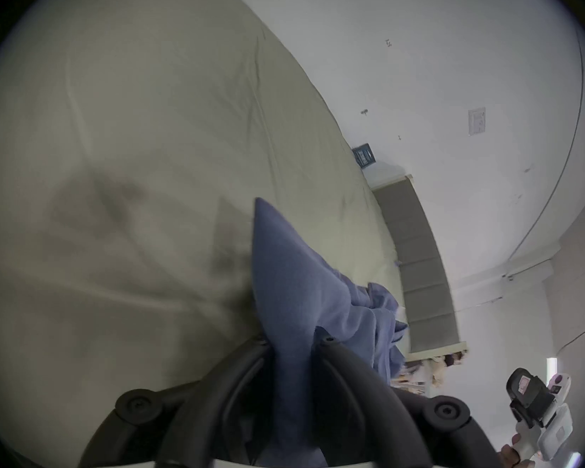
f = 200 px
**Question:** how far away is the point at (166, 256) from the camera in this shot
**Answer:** 8.4 cm

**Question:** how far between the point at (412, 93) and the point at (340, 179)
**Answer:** 94.1 cm

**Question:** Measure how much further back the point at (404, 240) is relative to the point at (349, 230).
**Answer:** 68.3 cm

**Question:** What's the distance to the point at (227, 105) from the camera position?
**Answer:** 15.8 cm

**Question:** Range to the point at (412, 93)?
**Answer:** 82.7 cm

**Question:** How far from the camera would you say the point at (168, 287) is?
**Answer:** 8.1 cm

